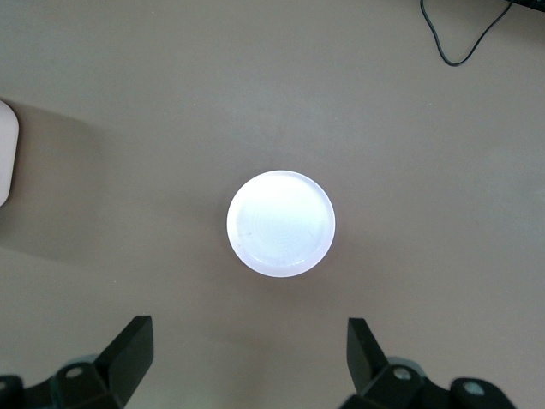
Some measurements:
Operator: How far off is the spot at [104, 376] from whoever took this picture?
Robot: ~0.112 m
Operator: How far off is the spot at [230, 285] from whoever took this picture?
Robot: ~0.601 m
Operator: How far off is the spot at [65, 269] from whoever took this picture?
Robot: ~0.605 m
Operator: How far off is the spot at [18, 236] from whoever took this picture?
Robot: ~0.600 m
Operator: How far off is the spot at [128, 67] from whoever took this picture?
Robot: ~0.560 m
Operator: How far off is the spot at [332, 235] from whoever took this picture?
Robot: ~0.568 m
